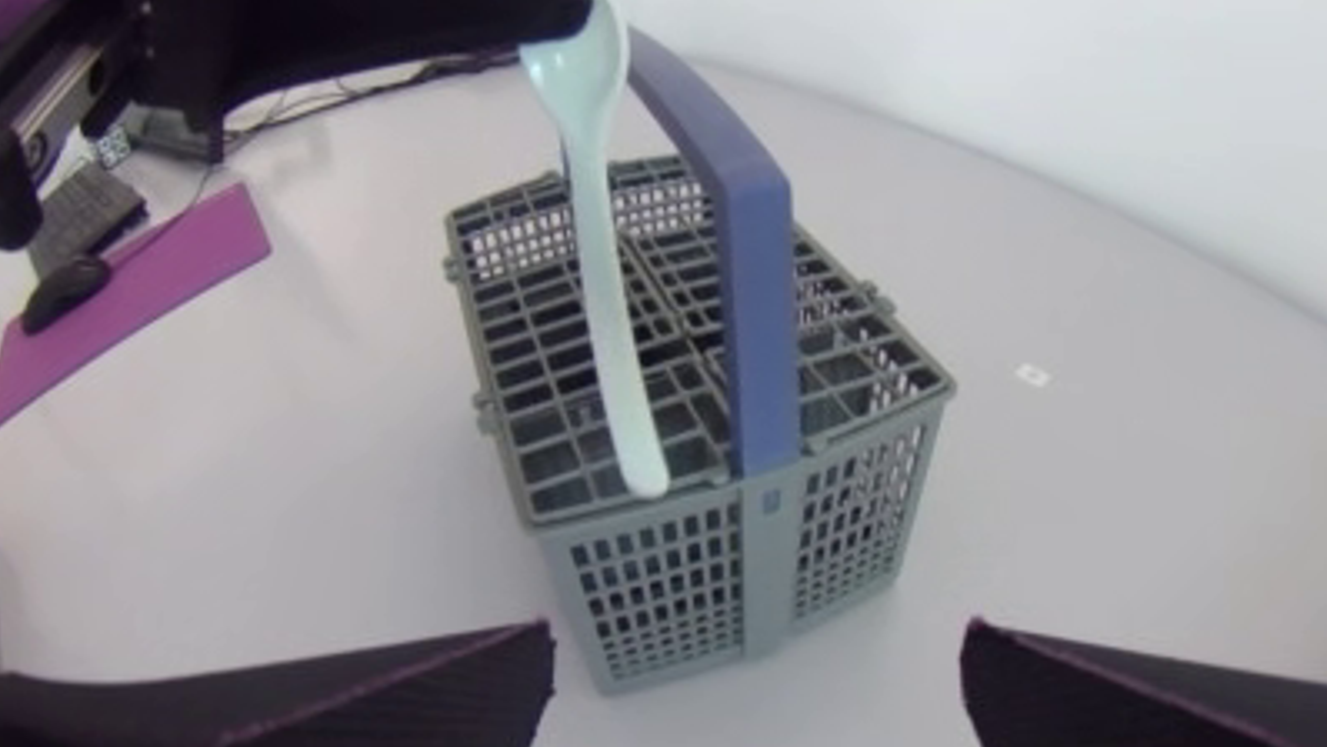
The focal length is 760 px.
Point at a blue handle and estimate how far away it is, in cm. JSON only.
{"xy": [741, 178], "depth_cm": 16.8}
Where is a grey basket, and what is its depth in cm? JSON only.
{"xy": [705, 571], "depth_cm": 25.6}
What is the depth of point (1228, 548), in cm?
34.5
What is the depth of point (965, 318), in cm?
47.8
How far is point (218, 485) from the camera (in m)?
0.372
